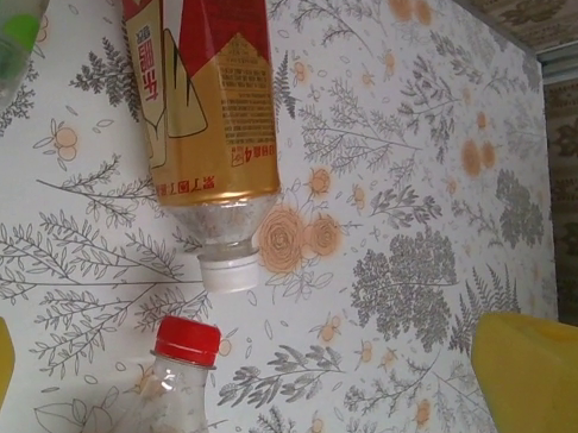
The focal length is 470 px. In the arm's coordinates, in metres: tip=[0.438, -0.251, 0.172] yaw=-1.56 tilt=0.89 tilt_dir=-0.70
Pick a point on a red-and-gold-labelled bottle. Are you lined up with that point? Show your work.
Red-and-gold-labelled bottle: at (205, 70)
Spot straight below the gripper: (30, 289)
Offset right in the image ≈ 0.052 m
Offset up in the image ≈ 0.096 m
Image right, in the arm's axes = (cos(yaw), sin(yaw)) = (cos(-1.56), sin(-1.56)) = (0.011, -1.000)
Image up, in the arm's axes = (-sin(yaw), cos(yaw)) = (1.000, 0.011)
Move = offset right · image right + offset up · image up = 0.052 · (0.011, -1.000) + 0.096 · (1.000, 0.011) = (0.097, -0.051) m
Target = tip + move = (0.438, -0.251) + (0.097, -0.051) = (0.535, -0.302) m
Distance to move = √(0.097² + (-0.051)²) = 0.110 m
Lined up (within 0.02 m)? 0.110 ≥ 0.02, so no
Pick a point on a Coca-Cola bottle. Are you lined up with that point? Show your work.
Coca-Cola bottle: at (175, 380)
Spot straight below the gripper: (30, 289)
Offset right in the image ≈ 0.075 m
Offset up in the image ≈ -0.052 m
Image right, in the arm's axes = (cos(yaw), sin(yaw)) = (cos(-1.56), sin(-1.56)) = (0.011, -1.000)
Image up, in the arm's axes = (-sin(yaw), cos(yaw)) = (1.000, 0.011)
Move = offset right · image right + offset up · image up = 0.075 · (0.011, -1.000) + (-0.052) · (1.000, 0.011) = (-0.051, -0.076) m
Target = tip + move = (0.438, -0.251) + (-0.051, -0.076) = (0.387, -0.327) m
Distance to move = √((-0.051)² + (-0.076)²) = 0.092 m
Lined up (within 0.02 m)? 0.092 ≥ 0.02, so no
